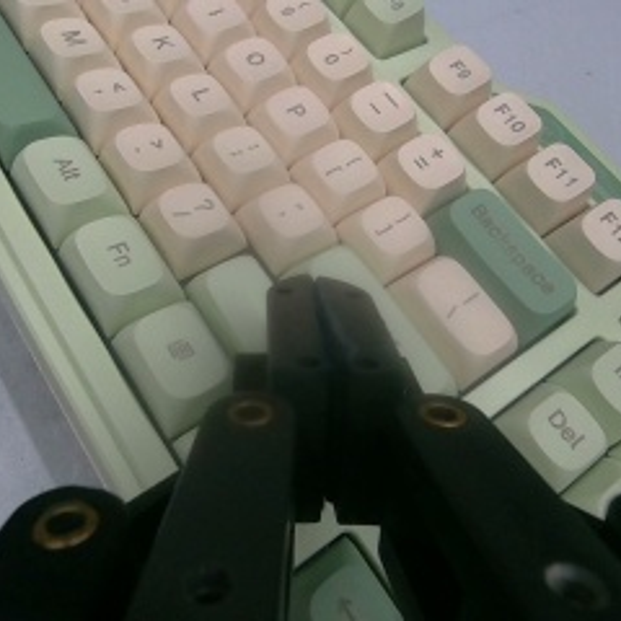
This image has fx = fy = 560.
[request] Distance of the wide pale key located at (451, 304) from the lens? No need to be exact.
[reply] 12 cm
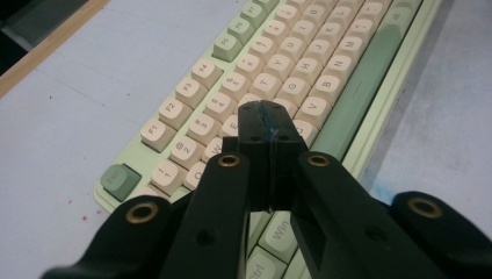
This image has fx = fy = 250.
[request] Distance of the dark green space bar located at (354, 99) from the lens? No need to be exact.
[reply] 15 cm
